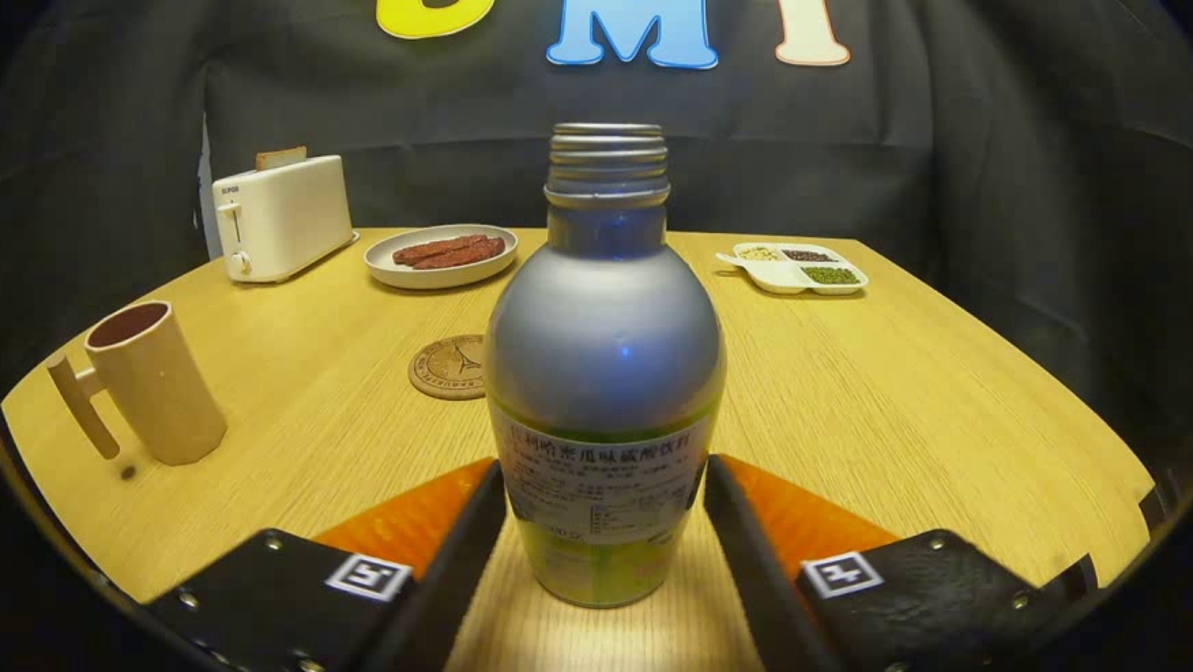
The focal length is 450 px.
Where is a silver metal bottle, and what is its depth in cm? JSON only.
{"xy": [603, 336], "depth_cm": 9.2}
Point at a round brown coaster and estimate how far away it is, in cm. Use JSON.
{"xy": [446, 372], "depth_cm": 29.0}
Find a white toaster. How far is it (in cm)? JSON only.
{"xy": [282, 202], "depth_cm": 45.5}
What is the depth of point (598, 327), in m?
0.093
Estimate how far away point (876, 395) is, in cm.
26.9
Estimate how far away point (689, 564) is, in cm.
15.2
